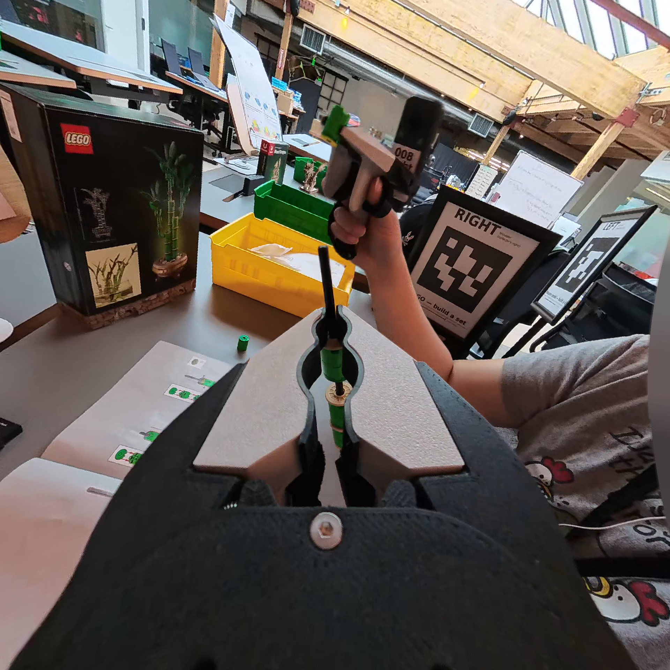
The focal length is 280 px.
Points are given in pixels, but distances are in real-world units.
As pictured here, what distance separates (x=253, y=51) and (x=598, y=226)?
1.512m

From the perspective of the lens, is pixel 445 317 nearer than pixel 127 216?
No

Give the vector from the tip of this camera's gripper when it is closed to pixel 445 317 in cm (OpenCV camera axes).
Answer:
(27.9, -3.0, 55.9)

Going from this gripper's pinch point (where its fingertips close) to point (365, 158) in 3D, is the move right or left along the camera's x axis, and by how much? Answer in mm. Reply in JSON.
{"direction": "right", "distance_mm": 28}

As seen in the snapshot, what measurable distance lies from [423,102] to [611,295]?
1776mm

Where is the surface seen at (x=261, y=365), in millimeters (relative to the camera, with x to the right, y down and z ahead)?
(-25, 10, 95)

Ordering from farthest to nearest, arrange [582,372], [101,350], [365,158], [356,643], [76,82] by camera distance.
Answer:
[76,82] → [101,350] → [582,372] → [365,158] → [356,643]

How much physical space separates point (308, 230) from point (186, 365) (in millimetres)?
559

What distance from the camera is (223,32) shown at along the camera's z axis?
105.2 cm

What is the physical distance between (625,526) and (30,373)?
0.654m

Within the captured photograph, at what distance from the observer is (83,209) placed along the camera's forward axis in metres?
0.313

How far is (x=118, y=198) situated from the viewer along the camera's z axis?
1.114 feet

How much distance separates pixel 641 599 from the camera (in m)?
0.238

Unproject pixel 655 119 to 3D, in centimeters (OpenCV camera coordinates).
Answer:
(544.8, -366.5, 477.3)

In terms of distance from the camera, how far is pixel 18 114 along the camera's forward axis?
0.260 meters

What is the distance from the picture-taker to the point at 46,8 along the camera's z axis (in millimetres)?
3509

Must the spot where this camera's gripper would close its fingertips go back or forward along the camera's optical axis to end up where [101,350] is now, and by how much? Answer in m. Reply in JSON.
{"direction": "forward", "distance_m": 0.225}

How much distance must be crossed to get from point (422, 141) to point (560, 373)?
0.337 m

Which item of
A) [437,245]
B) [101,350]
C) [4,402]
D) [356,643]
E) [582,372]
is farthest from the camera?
[437,245]

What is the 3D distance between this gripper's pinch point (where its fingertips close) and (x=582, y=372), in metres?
0.373

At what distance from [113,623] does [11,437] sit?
36.8cm

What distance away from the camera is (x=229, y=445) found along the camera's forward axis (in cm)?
6.9

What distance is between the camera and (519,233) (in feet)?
1.832

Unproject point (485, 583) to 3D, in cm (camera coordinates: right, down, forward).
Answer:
(2.4, 3.9, 4.4)

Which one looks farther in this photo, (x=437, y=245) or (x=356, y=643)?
(x=437, y=245)

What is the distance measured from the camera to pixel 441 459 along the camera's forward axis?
66mm
